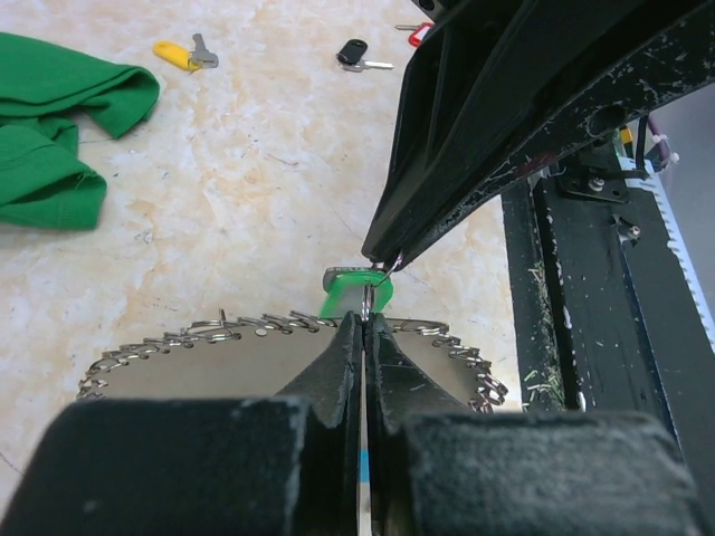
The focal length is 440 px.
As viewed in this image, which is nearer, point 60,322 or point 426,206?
point 426,206

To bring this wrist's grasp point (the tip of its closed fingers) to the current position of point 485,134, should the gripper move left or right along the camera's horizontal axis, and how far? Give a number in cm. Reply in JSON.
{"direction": "right", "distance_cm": 3.3}

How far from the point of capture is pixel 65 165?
0.281 m

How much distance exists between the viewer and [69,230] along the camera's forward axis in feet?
0.949

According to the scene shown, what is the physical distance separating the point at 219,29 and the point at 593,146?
390mm

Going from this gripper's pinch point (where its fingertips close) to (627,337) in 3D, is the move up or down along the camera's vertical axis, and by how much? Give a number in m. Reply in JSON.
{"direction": "down", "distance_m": 0.032}

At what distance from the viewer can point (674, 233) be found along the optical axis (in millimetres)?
387

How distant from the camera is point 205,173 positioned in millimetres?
336

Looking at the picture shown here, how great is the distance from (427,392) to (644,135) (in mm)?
415

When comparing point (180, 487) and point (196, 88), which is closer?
point (180, 487)

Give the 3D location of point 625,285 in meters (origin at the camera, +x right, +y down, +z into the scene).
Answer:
(0.210, 0.013, 0.348)

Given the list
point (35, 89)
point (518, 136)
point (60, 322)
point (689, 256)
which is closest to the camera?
point (518, 136)

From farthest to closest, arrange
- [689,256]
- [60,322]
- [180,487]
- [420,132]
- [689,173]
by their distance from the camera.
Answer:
[689,173]
[689,256]
[60,322]
[420,132]
[180,487]

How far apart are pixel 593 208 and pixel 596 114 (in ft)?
1.024

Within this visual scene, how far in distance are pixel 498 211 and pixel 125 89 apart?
316 millimetres

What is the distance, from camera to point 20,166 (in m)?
0.264

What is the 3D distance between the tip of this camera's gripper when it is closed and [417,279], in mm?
176

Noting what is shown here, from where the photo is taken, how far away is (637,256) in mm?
364

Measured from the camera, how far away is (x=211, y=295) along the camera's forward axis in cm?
28.5

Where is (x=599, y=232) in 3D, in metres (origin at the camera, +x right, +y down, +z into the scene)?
(0.203, -0.031, 0.374)

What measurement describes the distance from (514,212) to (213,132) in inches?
10.69

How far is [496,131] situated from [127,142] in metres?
0.317

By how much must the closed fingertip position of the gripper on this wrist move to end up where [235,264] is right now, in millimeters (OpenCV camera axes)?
(-89, -22, 151)

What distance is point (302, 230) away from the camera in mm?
325

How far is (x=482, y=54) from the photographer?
140mm

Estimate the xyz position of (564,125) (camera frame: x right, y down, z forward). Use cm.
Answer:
(5.4, -3.8, 11.6)

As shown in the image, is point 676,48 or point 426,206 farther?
point 426,206
